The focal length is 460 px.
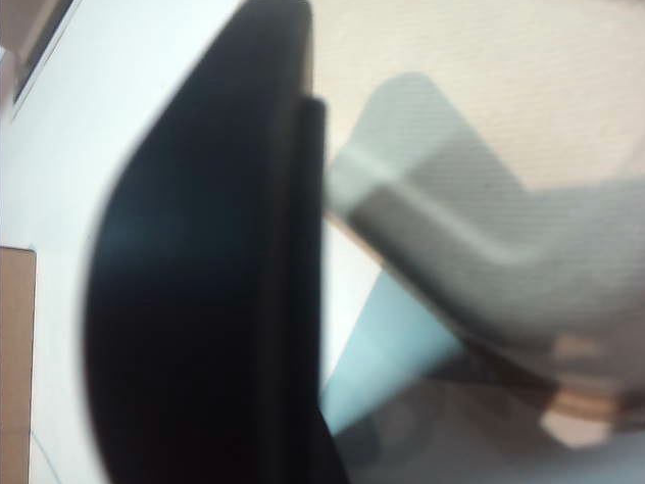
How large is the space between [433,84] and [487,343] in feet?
0.28

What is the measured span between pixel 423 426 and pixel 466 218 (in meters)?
0.07

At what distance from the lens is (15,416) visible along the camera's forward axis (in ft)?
1.22

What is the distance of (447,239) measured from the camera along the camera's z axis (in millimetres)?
144

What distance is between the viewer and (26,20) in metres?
0.55

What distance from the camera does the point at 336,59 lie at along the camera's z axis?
0.19 metres

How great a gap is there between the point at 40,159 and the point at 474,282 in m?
0.42

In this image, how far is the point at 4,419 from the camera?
36.4cm

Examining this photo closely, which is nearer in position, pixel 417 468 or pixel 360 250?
pixel 417 468

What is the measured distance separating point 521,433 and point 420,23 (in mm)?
135

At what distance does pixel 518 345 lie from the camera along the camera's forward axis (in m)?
0.13

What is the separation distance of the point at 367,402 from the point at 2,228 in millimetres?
467

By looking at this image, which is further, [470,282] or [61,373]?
[61,373]

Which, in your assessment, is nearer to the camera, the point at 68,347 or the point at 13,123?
the point at 68,347

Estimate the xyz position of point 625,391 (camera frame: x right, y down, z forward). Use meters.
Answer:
(0.071, 0.035, 0.108)

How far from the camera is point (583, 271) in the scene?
0.12 m

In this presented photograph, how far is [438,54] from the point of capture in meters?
0.16

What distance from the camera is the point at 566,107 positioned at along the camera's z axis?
126 mm

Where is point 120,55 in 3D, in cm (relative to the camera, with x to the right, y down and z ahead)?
(-14.6, -13.5, 33.8)

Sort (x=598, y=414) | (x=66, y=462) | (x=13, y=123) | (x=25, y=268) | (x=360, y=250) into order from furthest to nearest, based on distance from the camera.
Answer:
(x=13, y=123) → (x=25, y=268) → (x=66, y=462) → (x=360, y=250) → (x=598, y=414)

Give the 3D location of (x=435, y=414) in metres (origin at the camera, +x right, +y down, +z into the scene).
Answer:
(0.034, 0.052, 0.140)

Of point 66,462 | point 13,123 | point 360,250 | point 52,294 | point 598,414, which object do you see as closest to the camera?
point 598,414
